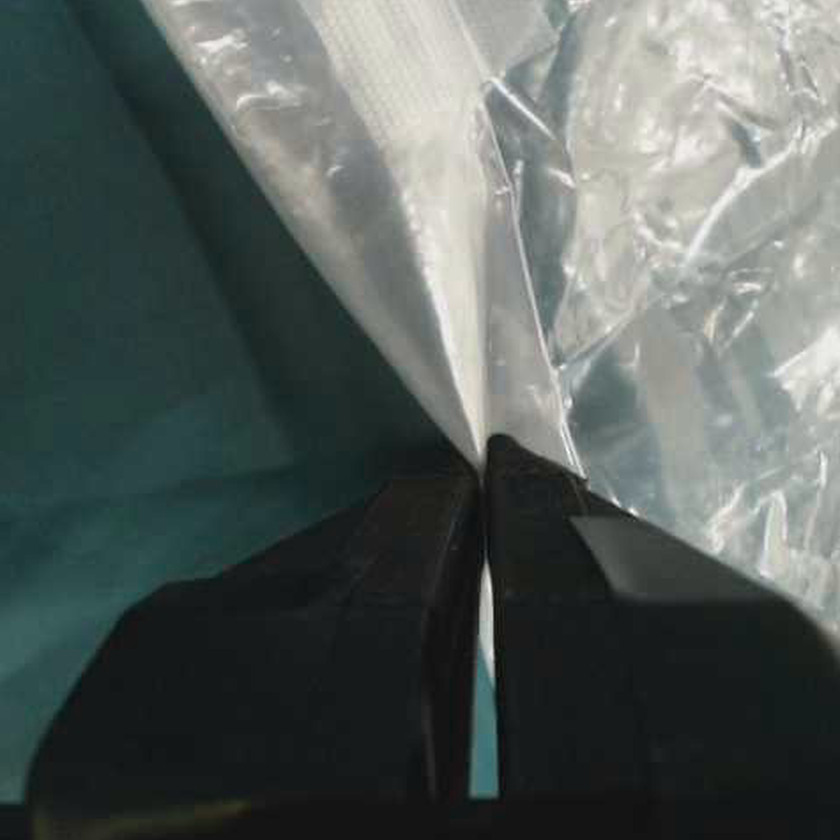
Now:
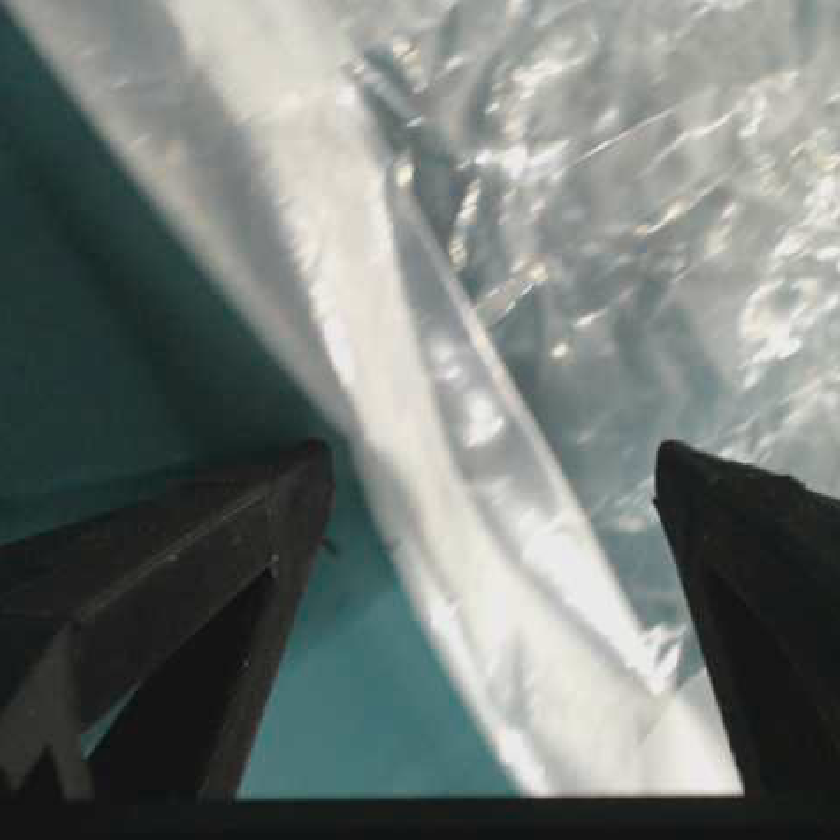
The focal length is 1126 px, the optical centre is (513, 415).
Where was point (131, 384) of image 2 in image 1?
[214, 336]
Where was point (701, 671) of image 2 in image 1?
hidden
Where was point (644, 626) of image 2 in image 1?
hidden
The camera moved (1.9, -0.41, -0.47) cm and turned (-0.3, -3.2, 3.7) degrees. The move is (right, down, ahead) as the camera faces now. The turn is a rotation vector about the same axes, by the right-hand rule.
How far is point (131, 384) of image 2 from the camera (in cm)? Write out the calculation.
In image 1: (214, 336)
Lens distortion: small
With the camera's turn undone = (214, 336) rotated by (0.3, 3.2, -3.7) degrees = (276, 348)
Disparity in x = 276 - 131 = 145 px
Pixels from centre = 276 - 513 = -237 px
Depth = (focal length * move right - pixels from centre * move ahead) / disparity = (1126 * 1.9 - (-237) * (-0.47)) / 145 = (2139.4 - 111.39) / 145 = 2028.01 / 145 = 14.0 cm
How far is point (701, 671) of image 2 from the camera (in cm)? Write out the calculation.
In image 1: hidden, so can't triangulate
Depth ~ 20.3 cm
